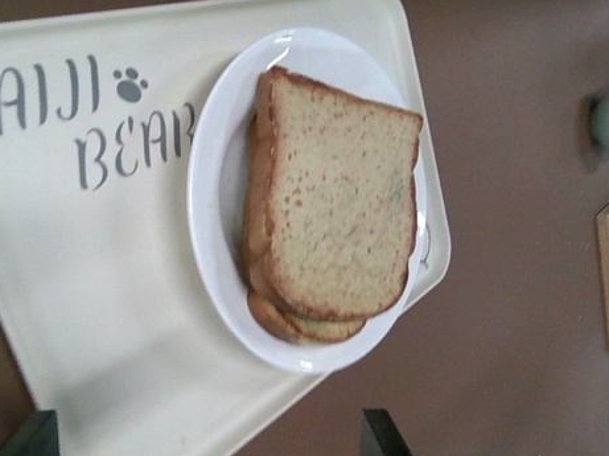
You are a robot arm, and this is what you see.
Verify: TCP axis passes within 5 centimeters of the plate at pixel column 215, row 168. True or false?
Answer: false
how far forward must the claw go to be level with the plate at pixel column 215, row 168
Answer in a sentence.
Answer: The along-axis distance from the fingertips to the plate at pixel column 215, row 168 works out to 15.6 centimeters.
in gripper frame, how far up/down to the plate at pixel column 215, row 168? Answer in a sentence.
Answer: The gripper's vertical error to the plate at pixel column 215, row 168, expressed in its own frame, is 8.4 centimeters up.
